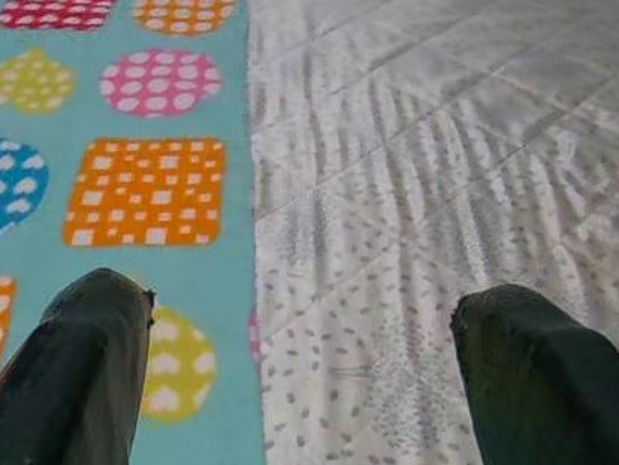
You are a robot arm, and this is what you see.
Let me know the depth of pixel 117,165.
Pixel 117,165 appears at a camera distance of 559 mm.
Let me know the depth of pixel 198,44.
Pixel 198,44 appears at a camera distance of 710 mm.
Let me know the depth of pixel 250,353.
Pixel 250,353 appears at a camera distance of 434 mm.
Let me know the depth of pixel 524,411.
Pixel 524,411 appears at a camera distance of 81 mm.
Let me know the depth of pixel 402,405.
Pixel 402,405 appears at a camera distance of 421 mm.
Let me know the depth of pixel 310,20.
Pixel 310,20 appears at a camera distance of 772 mm.
